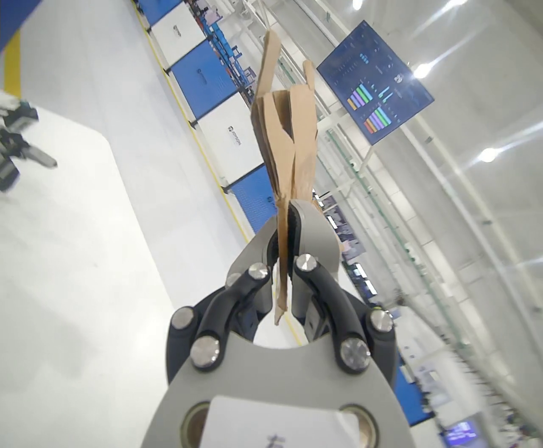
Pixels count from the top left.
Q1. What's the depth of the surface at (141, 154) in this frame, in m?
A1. about 2.041 m

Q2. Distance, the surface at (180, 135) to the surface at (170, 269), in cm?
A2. about 252.1 cm

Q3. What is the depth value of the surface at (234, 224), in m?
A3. about 3.491 m

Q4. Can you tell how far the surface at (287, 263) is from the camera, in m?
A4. about 0.108 m

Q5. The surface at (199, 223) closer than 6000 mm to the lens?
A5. yes

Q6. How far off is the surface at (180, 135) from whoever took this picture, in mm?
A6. about 3302 mm

